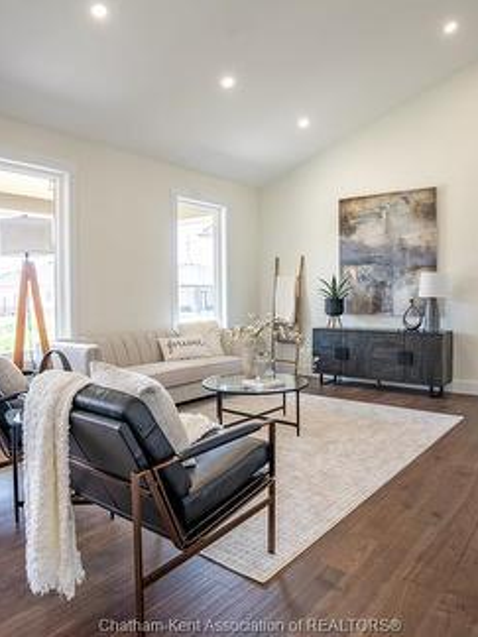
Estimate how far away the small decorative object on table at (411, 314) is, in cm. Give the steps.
Edge pixels: (416, 299), (410, 330)
Actual size: about 39.9 cm
Size in pixels = sqrt((416 - 410)^2 + (330 - 299)^2) = 32 px
Focal length: about 460 px
Depth = focal length * actual size / size in pixels = 460 * 39.9 / 32 = 573.6 cm
